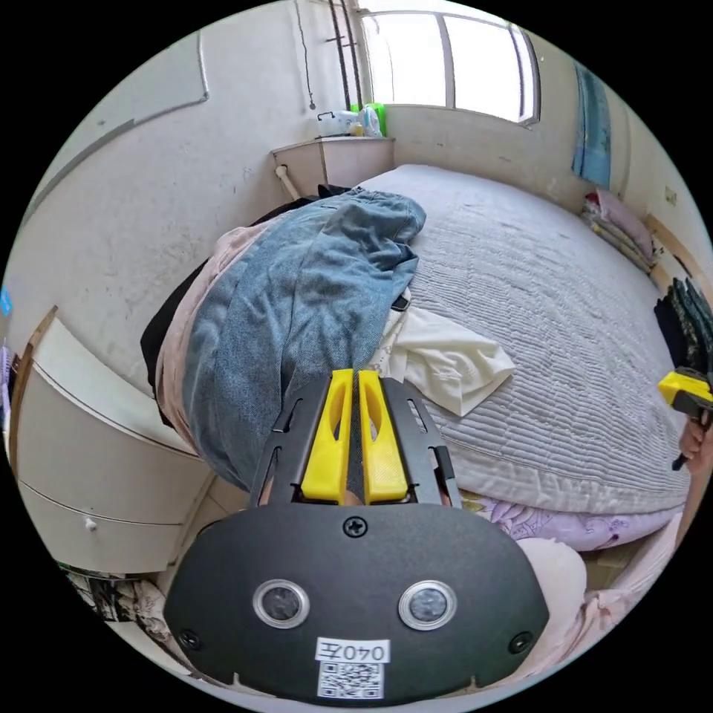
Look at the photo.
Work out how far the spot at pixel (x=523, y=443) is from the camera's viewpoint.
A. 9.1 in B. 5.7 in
A. 9.1 in
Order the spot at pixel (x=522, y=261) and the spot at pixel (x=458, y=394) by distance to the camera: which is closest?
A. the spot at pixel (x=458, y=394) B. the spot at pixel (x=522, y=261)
A. the spot at pixel (x=458, y=394)
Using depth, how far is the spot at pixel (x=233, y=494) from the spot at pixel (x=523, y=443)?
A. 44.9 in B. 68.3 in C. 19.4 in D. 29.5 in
A. 44.9 in
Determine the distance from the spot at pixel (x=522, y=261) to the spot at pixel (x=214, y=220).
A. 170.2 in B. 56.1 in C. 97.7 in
B. 56.1 in
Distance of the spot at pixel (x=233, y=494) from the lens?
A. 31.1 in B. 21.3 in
A. 31.1 in
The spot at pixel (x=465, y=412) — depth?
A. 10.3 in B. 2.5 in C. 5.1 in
A. 10.3 in
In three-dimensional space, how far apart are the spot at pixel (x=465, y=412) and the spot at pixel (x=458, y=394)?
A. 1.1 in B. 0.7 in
A. 1.1 in
